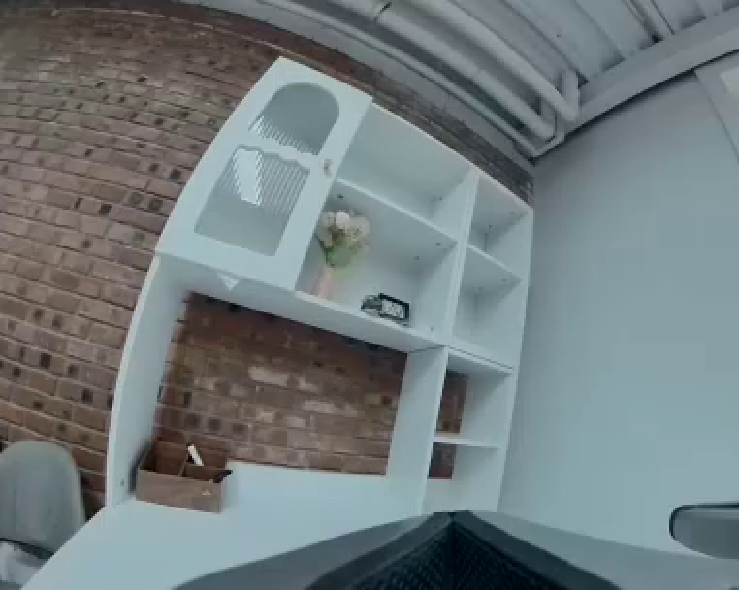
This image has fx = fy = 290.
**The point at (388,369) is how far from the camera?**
~101.8 centimetres

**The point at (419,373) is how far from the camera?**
~84.8 centimetres

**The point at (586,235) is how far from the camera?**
~113.3 centimetres

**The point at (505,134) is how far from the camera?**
~156.3 centimetres

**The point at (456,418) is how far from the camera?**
~100.9 centimetres

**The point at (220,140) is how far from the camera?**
~68.2 centimetres

